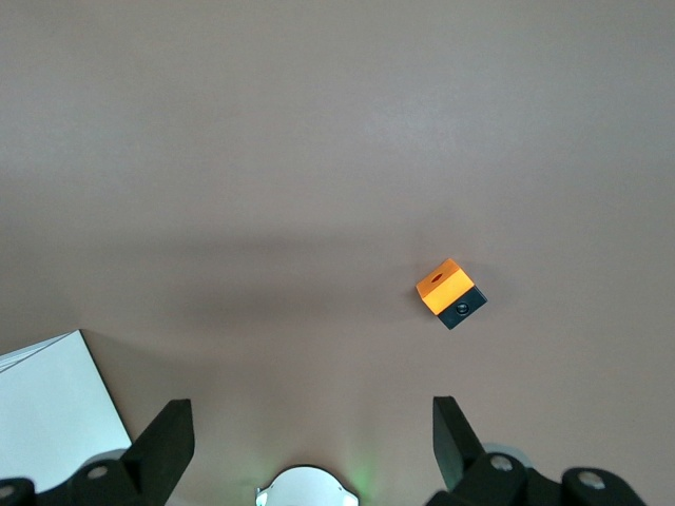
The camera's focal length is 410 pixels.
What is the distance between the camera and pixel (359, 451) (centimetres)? 72.9 cm.
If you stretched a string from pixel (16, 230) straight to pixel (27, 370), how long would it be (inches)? ~9.6 in
